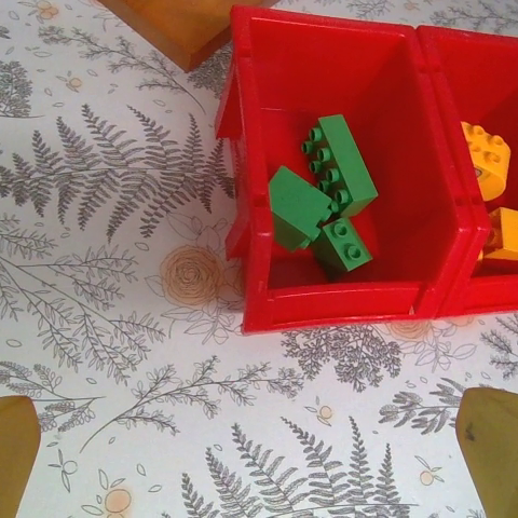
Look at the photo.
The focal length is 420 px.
Operator: To drag the green lego seen at (337, 164) toward the centre of the photo, which way should it be pulled, right or left?
Robot: Left.
Operator: Swinging the camera to the left, is the green lego seen at (337, 164) lost from view later or earlier than the middle of the current shot?
Robot: Earlier.
